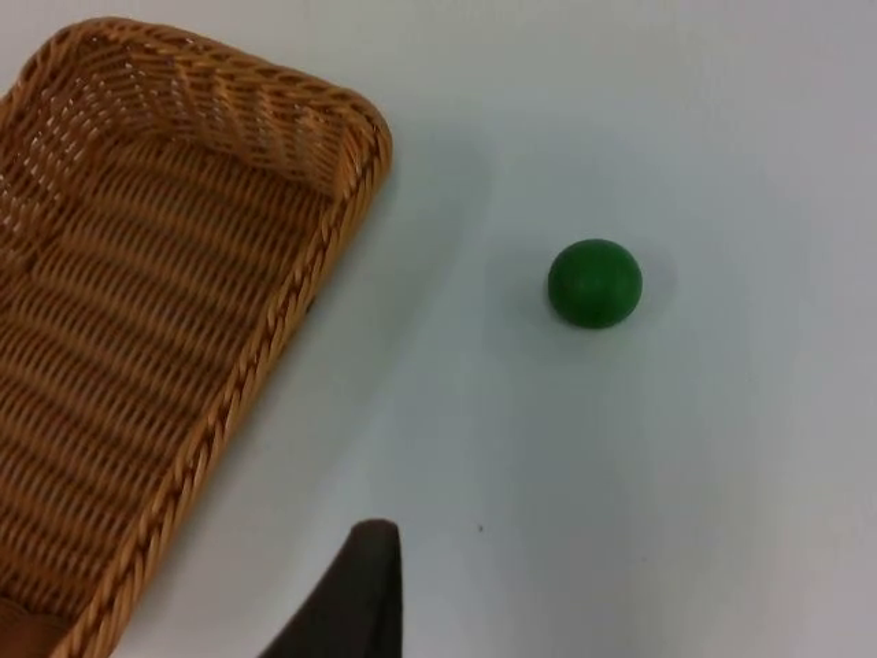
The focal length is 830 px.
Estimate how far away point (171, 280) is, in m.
0.420
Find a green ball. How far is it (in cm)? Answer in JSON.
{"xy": [595, 285], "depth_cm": 38.2}
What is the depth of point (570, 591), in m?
0.364
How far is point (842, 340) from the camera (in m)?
0.402
